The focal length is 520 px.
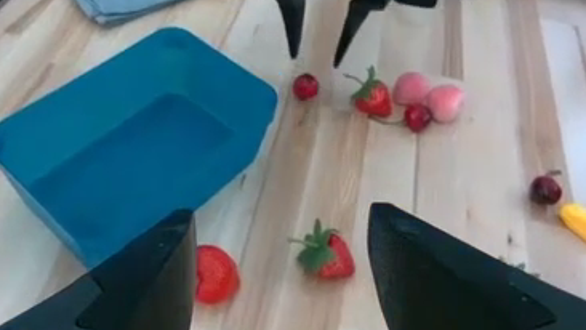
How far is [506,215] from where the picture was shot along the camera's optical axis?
1.462ft

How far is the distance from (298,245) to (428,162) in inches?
5.78

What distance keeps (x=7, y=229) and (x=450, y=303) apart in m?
0.37

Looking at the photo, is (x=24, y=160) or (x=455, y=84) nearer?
(x=24, y=160)

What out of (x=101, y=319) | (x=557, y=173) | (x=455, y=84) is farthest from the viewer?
(x=455, y=84)

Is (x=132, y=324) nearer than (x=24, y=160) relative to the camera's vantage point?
Yes

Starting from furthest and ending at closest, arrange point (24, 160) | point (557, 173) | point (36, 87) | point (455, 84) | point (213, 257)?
point (455, 84), point (557, 173), point (36, 87), point (24, 160), point (213, 257)

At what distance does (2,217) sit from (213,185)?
161 millimetres

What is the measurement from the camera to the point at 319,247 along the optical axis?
0.37m

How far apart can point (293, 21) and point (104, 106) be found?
184 mm

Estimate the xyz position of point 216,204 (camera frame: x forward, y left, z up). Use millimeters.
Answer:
(407, 61, -31)

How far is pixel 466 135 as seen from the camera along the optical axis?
1.623ft

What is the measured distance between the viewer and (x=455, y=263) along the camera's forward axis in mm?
80

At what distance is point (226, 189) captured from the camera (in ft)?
1.37

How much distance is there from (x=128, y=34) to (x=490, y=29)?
0.40 m

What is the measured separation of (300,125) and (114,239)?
200 mm

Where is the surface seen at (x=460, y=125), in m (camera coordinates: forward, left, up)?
(0.501, -0.153, 0.037)

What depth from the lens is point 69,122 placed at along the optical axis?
1.277 ft

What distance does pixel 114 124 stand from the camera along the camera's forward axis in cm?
43.1

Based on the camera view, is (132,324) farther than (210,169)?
No

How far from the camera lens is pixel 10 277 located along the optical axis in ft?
1.12

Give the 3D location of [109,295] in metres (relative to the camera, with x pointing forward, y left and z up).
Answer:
(0.066, 0.024, -0.017)

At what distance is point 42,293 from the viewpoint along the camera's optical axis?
34.0 centimetres
